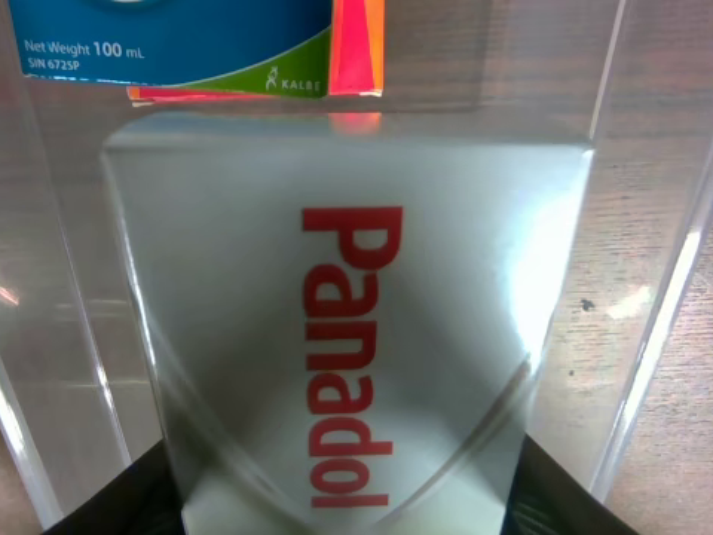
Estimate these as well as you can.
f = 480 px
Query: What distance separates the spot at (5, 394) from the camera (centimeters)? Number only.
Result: 21.7
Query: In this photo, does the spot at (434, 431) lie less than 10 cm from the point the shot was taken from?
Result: Yes.
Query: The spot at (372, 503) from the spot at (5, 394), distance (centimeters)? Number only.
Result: 22.4
